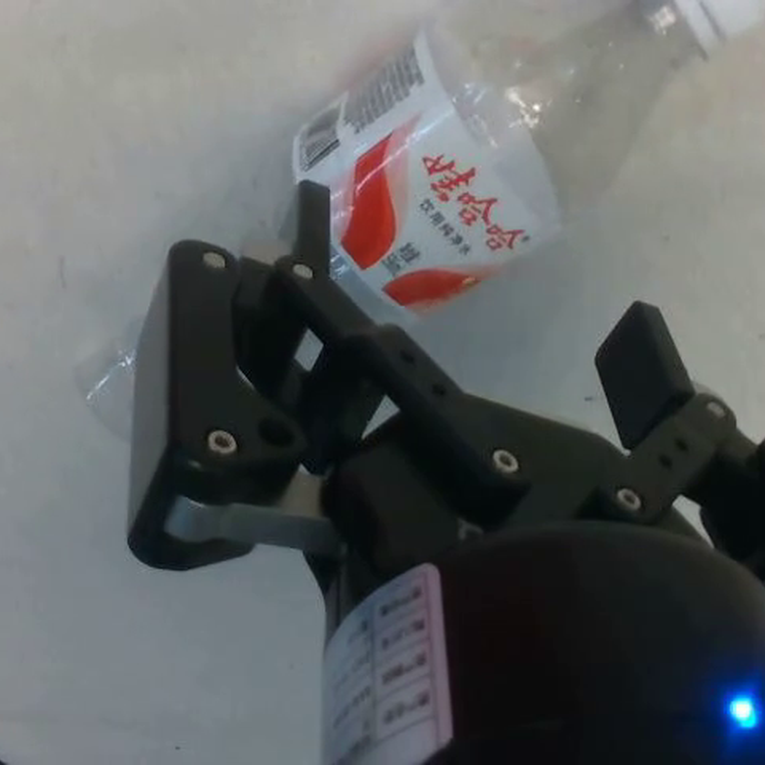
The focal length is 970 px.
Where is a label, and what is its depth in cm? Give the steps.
Pixel: (429, 222)
Edge pixels: (344, 95), (480, 278)
Size in pixels = sqrt((480 - 344)^2 + (278 - 95)^2) = 228 px
Actual size ≈ 6.4 cm
Depth = focal length * actual size / size in pixels = 970 * 6.4 / 228 = 27.2 cm
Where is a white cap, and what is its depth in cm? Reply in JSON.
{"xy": [721, 27], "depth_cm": 23.7}
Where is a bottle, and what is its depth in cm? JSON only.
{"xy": [458, 160], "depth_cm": 24.6}
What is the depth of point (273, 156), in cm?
31.5
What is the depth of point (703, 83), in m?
0.294
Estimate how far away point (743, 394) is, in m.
0.388
